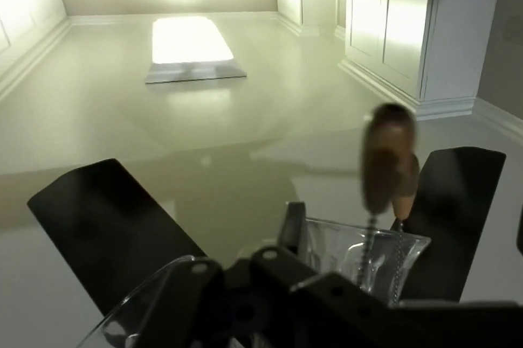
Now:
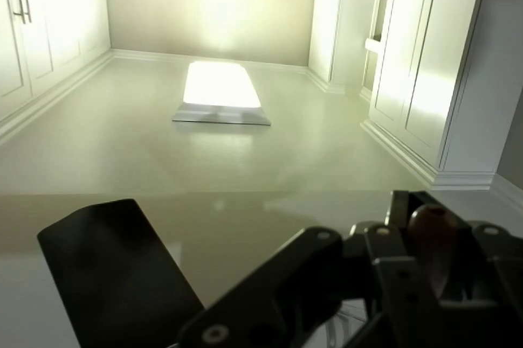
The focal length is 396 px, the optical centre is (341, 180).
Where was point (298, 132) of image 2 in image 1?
[275, 80]
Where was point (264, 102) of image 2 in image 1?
[237, 53]
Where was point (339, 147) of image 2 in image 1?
[319, 90]
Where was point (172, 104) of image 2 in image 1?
[142, 66]
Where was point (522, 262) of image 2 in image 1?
on the gripper
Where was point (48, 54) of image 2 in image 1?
[1, 29]
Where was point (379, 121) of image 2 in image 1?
[356, 59]
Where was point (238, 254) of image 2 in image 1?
[231, 204]
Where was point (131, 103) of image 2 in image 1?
[100, 70]
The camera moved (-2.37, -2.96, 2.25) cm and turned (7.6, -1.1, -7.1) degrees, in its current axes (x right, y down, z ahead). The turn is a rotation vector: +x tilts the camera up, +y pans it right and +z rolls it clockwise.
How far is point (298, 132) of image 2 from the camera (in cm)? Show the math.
In image 1: (275, 80)
Lens distortion: small
With the camera's turn undone = (275, 80) rotated by (-7.6, 1.1, 7.1) degrees = (294, 128)
Disparity in x = 294 − 298 = -4 px, too small to triangulate
Depth ≈ 231.3 cm
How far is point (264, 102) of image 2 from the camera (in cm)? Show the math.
In image 1: (237, 53)
Lens distortion: small
With the camera's turn undone = (237, 53) rotated by (-7.6, 1.1, 7.1) degrees = (261, 98)
Disparity in y = 98 − 102 = -4 px, too small to triangulate
Depth ≈ 280.7 cm
